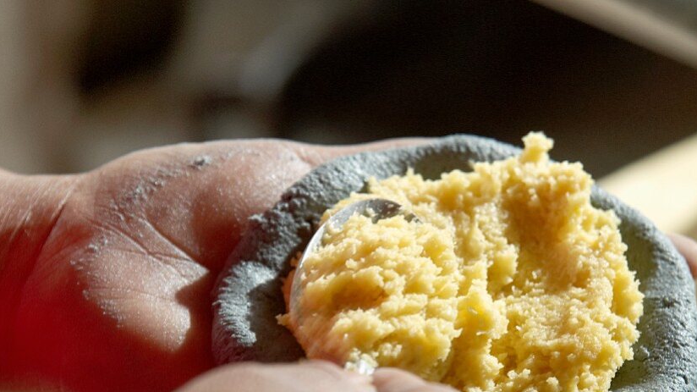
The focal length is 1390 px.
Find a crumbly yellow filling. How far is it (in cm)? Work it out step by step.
Pixel: (483, 290)
Opposite edges: (304, 267), (639, 312)
Size in pixels = sqrt((639 - 304)^2 + (312 - 267)^2) = 338 px
True size: about 8.5 cm
Distance = focal length * true size / size in pixels = 1390 * 8.5 / 338 = 35.0 cm
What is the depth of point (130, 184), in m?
0.402
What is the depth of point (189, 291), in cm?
37.8
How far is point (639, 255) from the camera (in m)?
0.380
